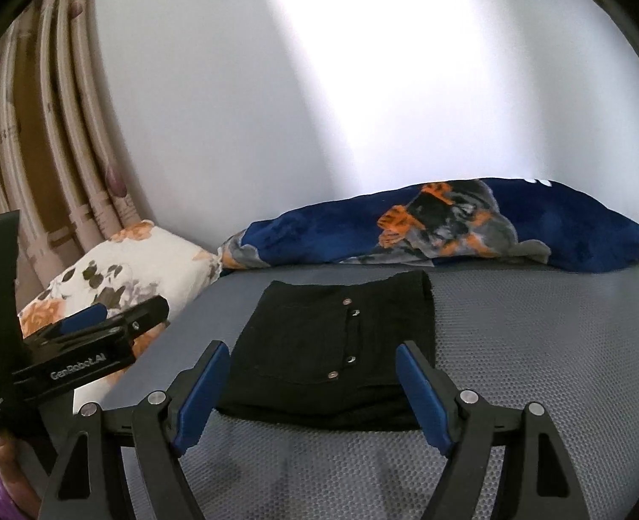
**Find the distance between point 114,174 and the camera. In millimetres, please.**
665 mm.

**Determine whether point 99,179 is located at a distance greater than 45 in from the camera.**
No.

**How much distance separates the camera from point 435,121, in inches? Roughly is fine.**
14 in.

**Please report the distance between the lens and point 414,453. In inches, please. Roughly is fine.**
7 in.

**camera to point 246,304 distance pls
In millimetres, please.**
468 mm.

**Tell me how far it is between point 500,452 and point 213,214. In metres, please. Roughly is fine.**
0.79 m.

